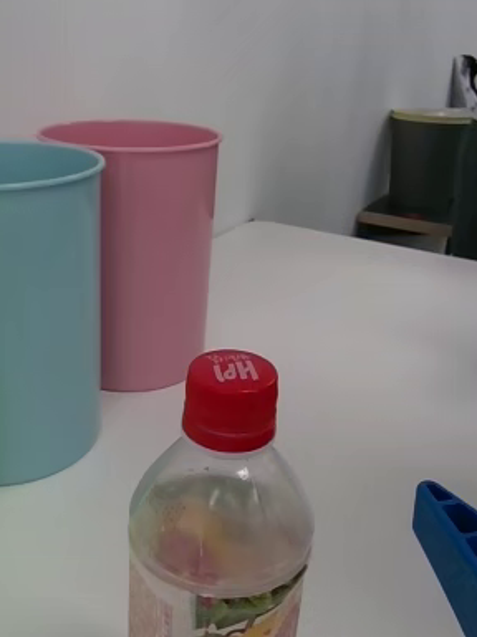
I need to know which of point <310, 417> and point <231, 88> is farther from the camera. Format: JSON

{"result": "point <231, 88>"}

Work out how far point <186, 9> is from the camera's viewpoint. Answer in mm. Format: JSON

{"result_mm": 822}

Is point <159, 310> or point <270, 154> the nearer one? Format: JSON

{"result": "point <159, 310>"}

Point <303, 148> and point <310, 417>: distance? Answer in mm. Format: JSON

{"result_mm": 814}

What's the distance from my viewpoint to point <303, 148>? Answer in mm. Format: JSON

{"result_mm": 1278}

